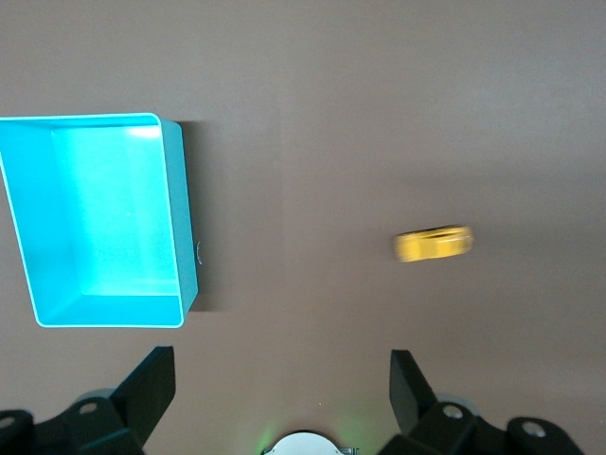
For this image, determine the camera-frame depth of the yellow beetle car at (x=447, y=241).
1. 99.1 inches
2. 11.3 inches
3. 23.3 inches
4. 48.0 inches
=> 3
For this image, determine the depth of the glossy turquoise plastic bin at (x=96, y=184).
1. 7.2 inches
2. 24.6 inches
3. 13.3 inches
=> 2
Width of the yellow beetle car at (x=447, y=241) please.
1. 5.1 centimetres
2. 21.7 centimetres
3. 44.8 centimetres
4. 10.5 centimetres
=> 1
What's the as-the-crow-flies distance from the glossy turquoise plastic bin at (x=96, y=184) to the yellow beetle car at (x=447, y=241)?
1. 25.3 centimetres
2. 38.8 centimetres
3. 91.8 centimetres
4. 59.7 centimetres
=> 4
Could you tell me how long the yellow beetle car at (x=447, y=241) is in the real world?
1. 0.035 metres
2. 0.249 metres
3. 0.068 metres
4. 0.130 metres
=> 4
